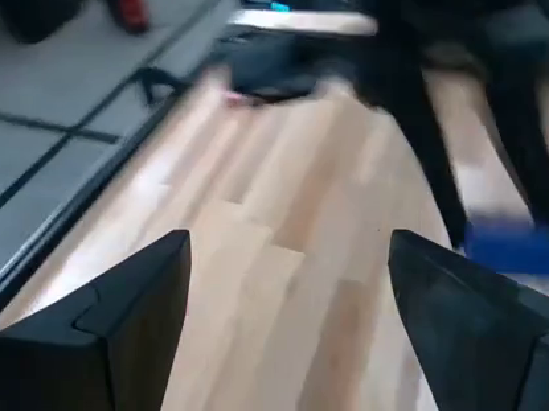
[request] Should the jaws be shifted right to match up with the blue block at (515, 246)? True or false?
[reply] True.
